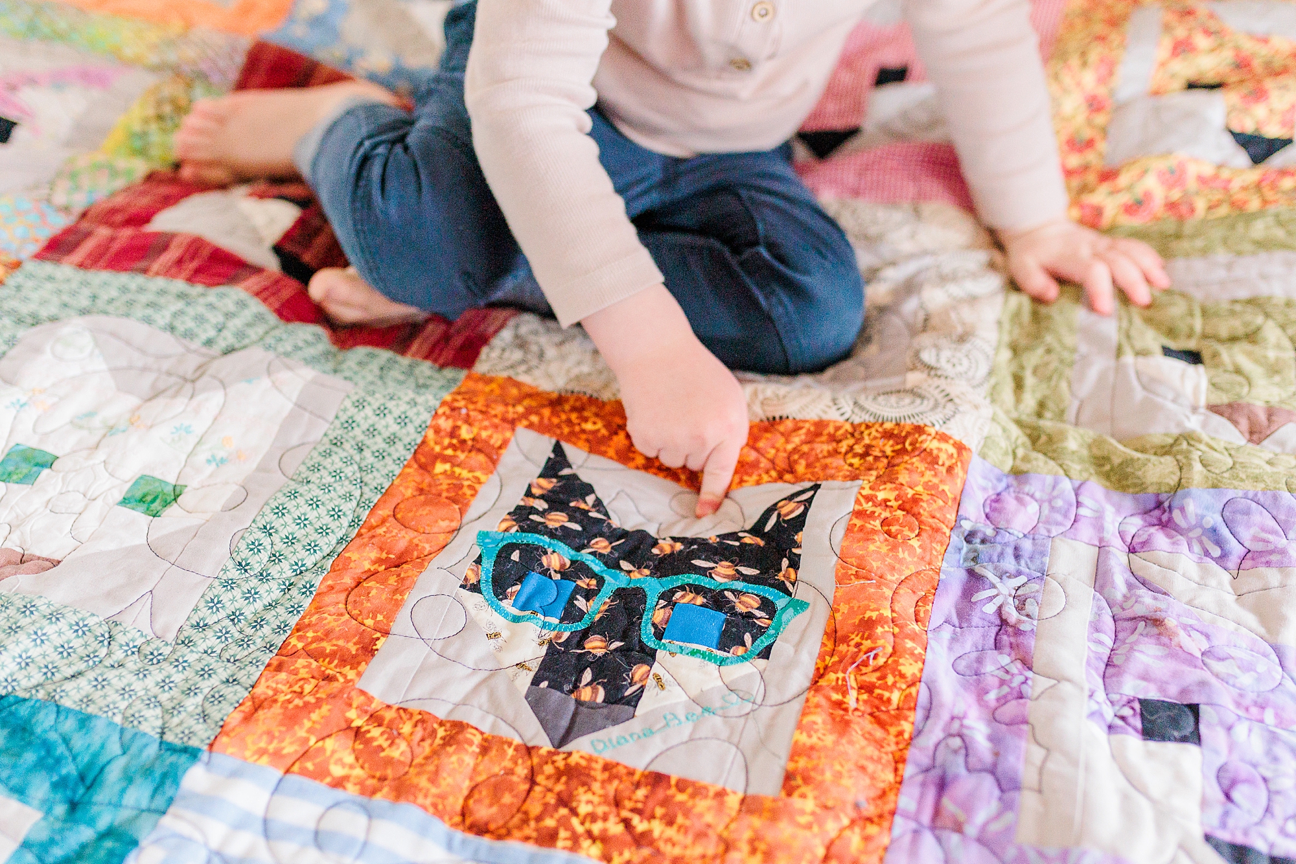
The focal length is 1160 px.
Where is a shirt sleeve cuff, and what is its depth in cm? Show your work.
Location: (602, 286)
Opposite edges: (552, 307), (656, 264)
Apparent span = sqrt((656 - 552)^2 + (307 - 264)^2) = 113 px
True span: about 6.5 cm
Distance from the camera = focal length * true span / apparent span = 1160 * 6.5 / 113 = 66.7 cm
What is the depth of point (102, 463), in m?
0.65
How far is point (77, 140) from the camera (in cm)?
89.2
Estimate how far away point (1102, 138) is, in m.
0.88
